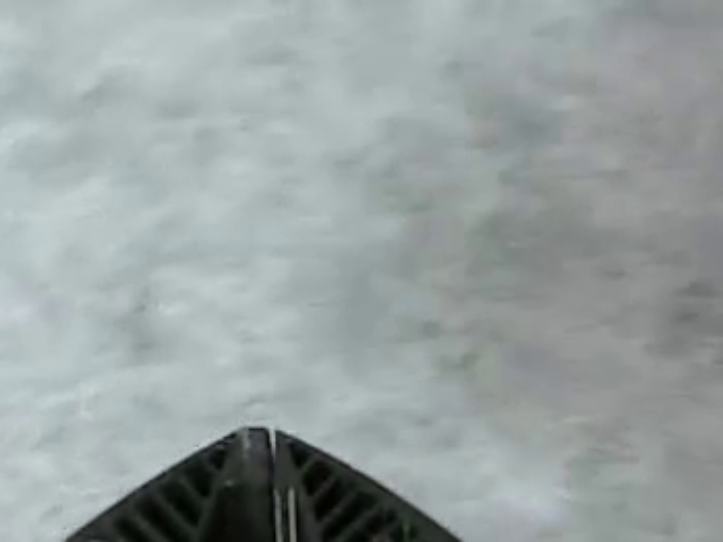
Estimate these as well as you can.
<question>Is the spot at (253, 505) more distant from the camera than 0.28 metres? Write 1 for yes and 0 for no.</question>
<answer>0</answer>
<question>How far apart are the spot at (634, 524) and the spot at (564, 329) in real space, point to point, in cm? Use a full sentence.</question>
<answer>Going straight from the spot at (634, 524) to the spot at (564, 329) covers 3.8 centimetres.</answer>
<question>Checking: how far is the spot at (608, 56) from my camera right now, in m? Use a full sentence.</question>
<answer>From the lens, the spot at (608, 56) is about 0.166 metres away.</answer>
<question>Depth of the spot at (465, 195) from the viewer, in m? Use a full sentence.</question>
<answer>The estimated depth of the spot at (465, 195) from the camera is 0.166 metres.</answer>
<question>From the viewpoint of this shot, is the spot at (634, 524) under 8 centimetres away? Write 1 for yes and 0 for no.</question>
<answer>0</answer>
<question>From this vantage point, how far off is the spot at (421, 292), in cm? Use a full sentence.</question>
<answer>The spot at (421, 292) sits 16.8 centimetres from the camera.</answer>
